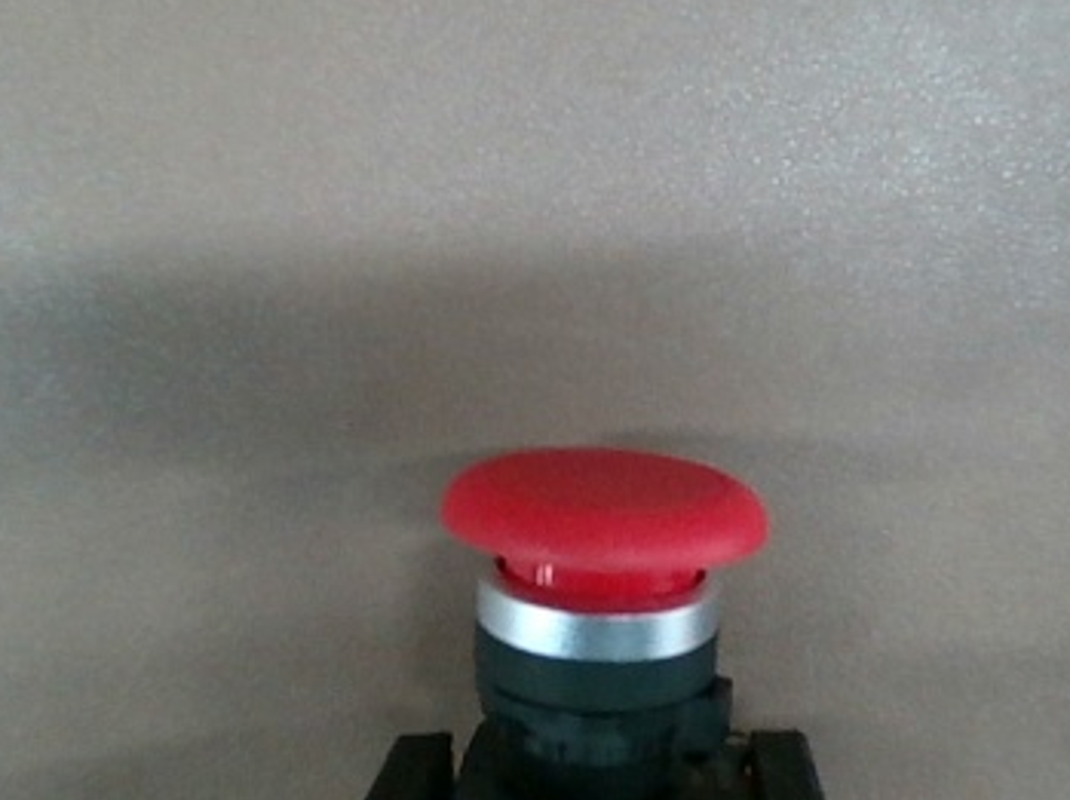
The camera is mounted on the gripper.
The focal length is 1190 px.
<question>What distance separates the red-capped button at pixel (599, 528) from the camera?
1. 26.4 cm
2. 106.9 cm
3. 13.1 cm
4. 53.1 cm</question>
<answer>3</answer>
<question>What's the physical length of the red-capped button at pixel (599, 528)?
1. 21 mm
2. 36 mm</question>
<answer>2</answer>
